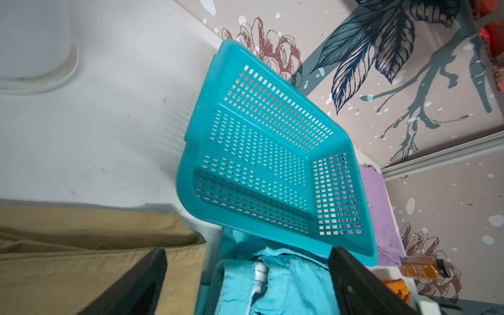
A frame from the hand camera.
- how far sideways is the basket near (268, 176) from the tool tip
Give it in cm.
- Right: 3.8 cm
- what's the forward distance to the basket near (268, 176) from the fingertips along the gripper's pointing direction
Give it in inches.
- Around 9.4 in
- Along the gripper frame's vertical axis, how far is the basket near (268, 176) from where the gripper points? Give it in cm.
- Down: 11.1 cm
